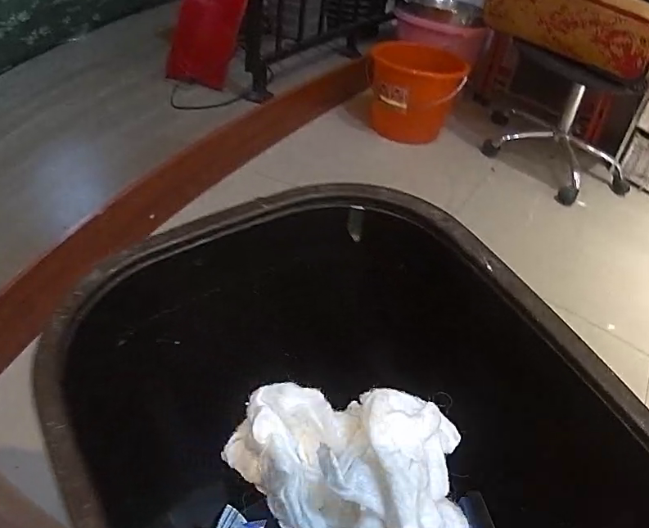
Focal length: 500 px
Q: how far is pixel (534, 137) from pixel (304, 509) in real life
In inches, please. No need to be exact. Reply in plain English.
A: roughly 63 in
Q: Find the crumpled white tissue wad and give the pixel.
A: (354, 476)
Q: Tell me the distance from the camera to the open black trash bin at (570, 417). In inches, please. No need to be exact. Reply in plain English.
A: Maybe 8 in.
